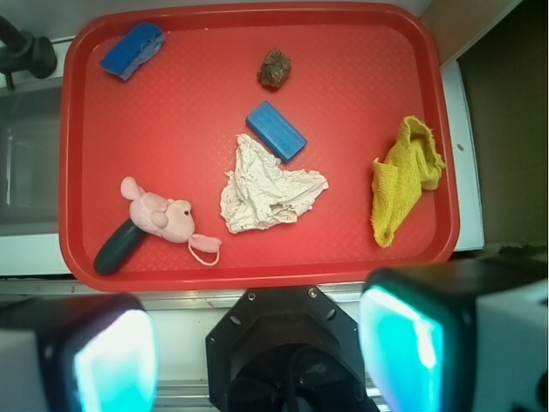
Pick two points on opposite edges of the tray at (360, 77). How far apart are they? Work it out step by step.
Actual span: about 40.7 cm
Opposite edges: (60, 154), (450, 136)
Span in the image = sqrt((450 - 60)^2 + (154 - 136)^2) = 390 px
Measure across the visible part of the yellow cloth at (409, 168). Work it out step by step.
Actual span: about 10.2 cm
Opposite edges: (370, 223), (433, 136)
Span in the image = sqrt((433 - 370)^2 + (223 - 136)^2) = 107 px
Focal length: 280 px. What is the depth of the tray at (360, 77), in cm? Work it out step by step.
Distance = focal length * actual span / span in the image = 280 * 40.7 / 390 = 29.2 cm
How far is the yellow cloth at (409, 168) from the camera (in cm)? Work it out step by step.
Distance = focal length * actual span / span in the image = 280 * 10.2 / 107 = 26.7 cm
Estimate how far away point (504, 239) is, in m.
0.28
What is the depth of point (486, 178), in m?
0.30
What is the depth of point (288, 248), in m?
0.29
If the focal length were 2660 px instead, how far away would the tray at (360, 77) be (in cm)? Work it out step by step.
Distance = focal length * actual span / span in the image = 2660 * 40.7 / 390 = 277.6 cm
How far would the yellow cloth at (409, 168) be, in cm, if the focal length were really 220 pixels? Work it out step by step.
Distance = focal length * actual span / span in the image = 220 * 10.2 / 107 = 21.0 cm
